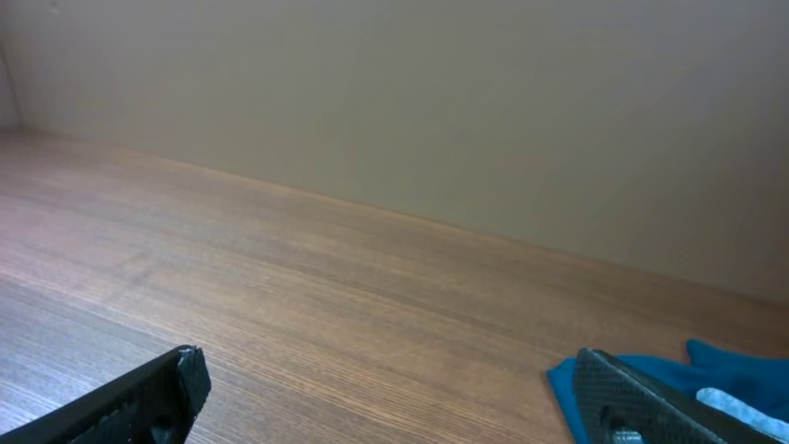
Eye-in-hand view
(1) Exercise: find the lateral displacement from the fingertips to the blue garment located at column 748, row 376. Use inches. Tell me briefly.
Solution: 13.1 in right to line up with the blue garment located at column 748, row 376.
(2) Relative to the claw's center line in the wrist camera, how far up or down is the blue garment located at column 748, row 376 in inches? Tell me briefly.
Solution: 8.4 in down.
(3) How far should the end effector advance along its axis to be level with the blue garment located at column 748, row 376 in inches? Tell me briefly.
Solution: Around 8.1 in to go.
